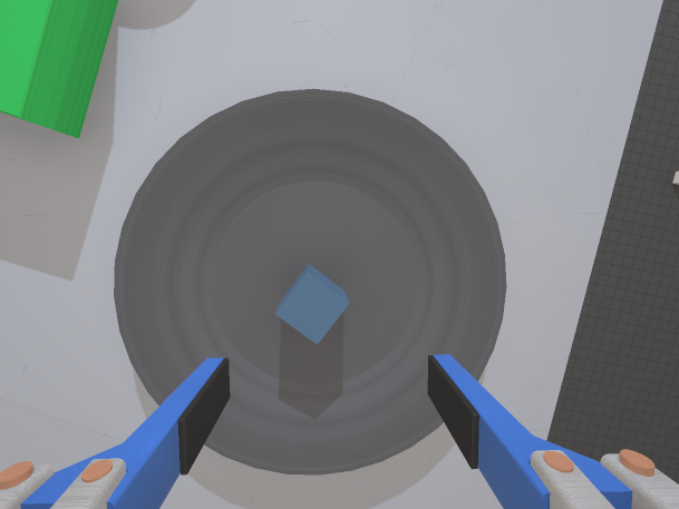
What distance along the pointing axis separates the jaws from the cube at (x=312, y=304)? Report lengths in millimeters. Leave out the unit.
67
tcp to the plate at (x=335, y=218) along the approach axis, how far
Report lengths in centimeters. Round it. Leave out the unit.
10
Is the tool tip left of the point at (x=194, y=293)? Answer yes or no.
No.
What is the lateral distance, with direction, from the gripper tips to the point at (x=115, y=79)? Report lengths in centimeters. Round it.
left 14
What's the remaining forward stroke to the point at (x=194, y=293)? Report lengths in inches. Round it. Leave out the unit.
4
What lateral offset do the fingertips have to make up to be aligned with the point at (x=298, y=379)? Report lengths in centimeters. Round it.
left 2
